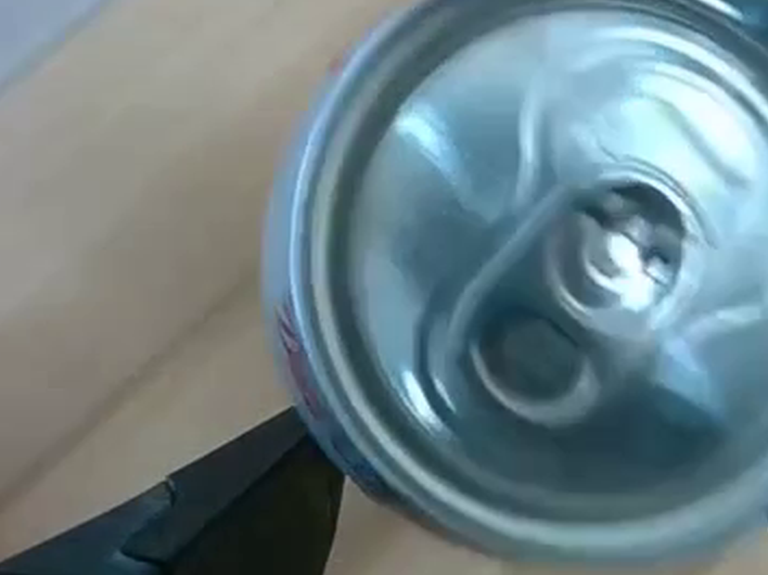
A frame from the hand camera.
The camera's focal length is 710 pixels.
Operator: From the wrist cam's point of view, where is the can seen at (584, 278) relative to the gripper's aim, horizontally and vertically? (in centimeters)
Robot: 0.1 right, 3.0 up
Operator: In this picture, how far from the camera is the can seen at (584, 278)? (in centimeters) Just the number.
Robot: 8.0
